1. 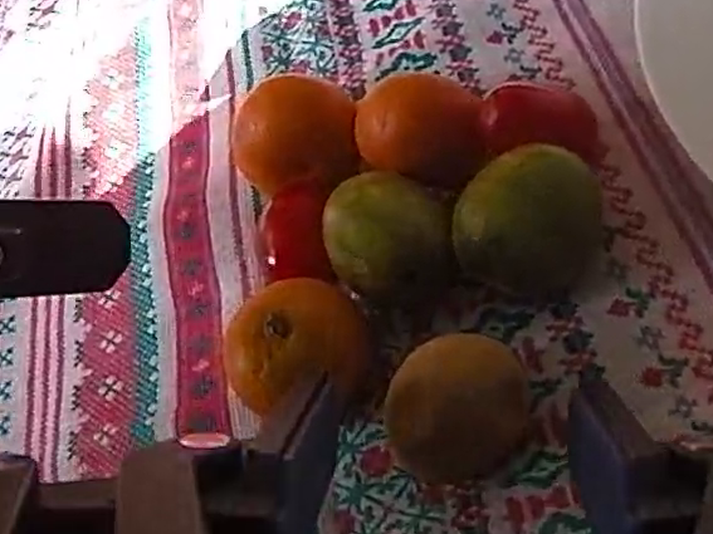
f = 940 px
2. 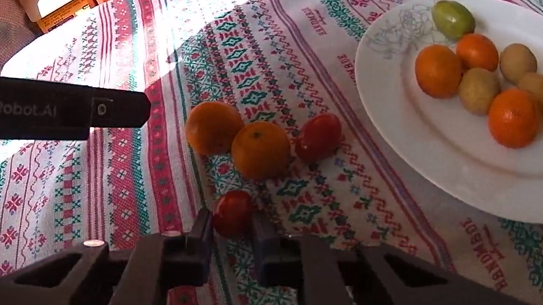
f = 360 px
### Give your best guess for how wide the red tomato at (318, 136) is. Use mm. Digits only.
29

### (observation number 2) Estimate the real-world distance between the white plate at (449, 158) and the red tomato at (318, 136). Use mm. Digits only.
69

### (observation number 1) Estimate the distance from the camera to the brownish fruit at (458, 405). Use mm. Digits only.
154

